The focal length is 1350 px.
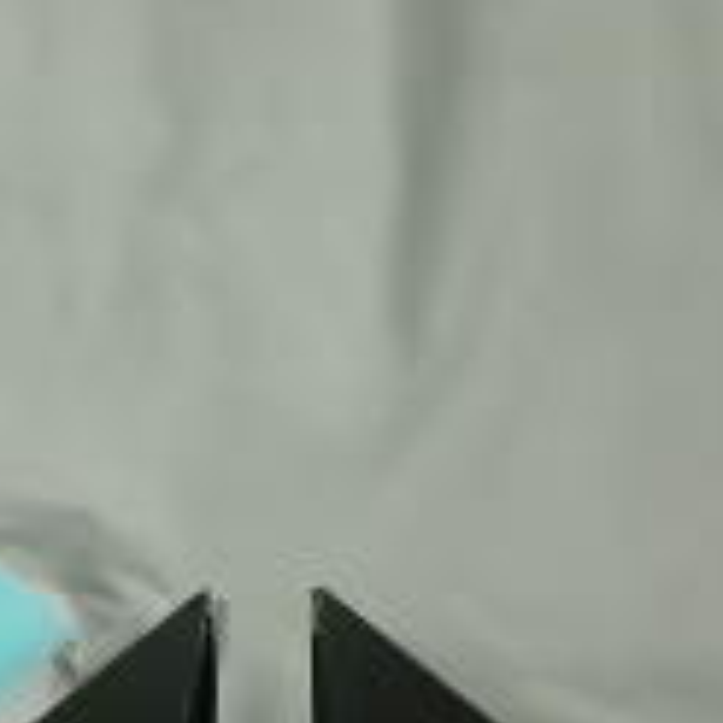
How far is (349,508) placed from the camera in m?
0.34

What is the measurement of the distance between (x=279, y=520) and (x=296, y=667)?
4.3 cm

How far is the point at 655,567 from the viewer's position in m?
0.32

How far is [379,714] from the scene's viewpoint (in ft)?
0.43

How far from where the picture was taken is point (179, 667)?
139 millimetres

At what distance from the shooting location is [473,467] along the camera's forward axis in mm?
332

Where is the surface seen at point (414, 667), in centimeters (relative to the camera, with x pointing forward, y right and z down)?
(14.4, 0.6, 3.3)

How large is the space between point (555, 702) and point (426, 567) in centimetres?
4.5

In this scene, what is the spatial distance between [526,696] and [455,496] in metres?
0.05

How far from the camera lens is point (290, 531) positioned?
0.35 meters

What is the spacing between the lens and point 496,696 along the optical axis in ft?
1.12

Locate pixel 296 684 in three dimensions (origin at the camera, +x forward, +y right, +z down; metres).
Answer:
(0.362, -0.017, 0.088)

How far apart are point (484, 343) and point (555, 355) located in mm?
17

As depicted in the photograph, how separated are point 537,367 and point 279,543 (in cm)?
8.2

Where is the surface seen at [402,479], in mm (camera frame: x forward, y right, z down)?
(338, 10, 29)

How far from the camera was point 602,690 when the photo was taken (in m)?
0.33

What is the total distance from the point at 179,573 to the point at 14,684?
0.08 metres

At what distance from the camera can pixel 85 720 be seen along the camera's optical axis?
124mm
